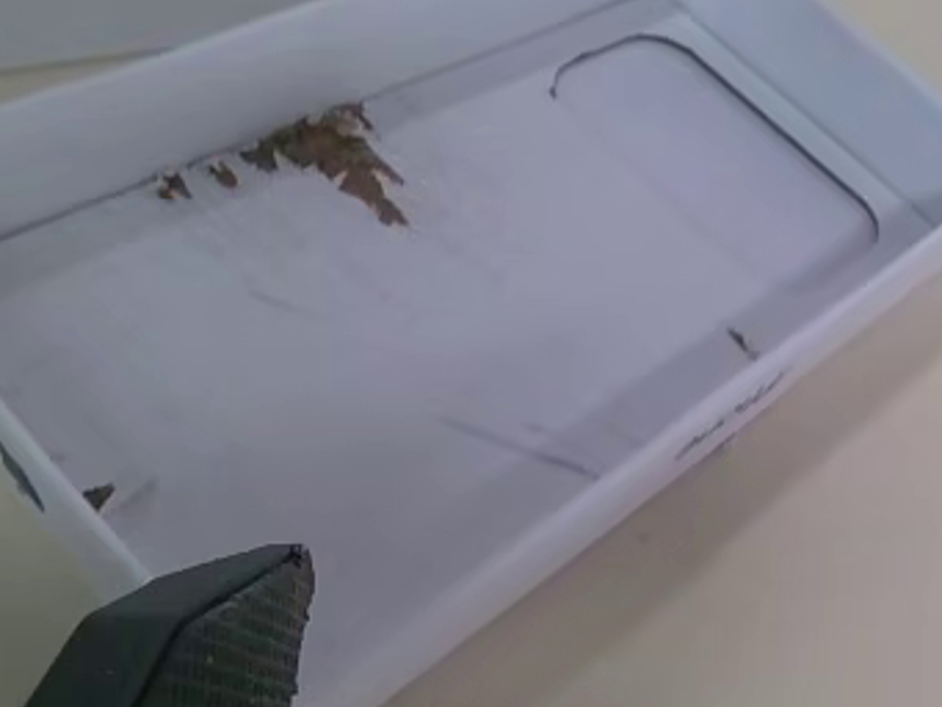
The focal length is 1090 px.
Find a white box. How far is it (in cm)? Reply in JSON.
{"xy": [672, 189], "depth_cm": 24.2}
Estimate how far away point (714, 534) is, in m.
0.20
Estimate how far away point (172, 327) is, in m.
0.18
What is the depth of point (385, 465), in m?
0.18
